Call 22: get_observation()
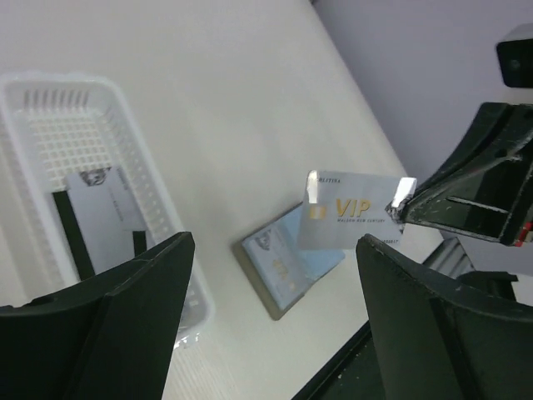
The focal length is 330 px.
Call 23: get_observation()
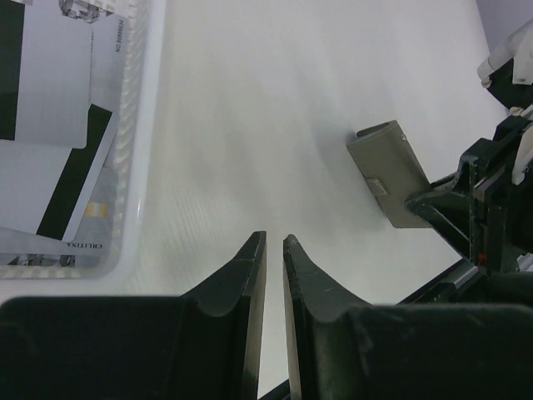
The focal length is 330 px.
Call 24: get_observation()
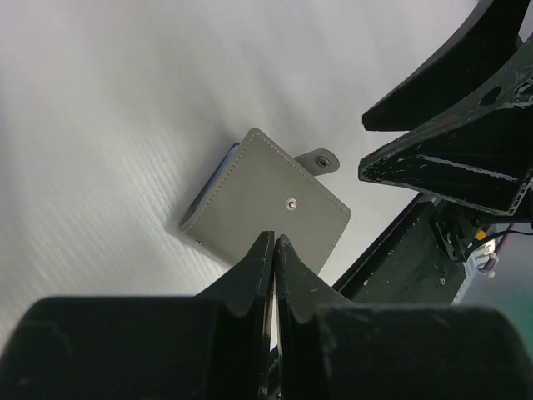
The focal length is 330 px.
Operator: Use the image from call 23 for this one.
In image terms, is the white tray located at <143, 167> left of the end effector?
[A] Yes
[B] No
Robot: [A]
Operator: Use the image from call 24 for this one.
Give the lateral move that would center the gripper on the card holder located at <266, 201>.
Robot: left 0.4 centimeters
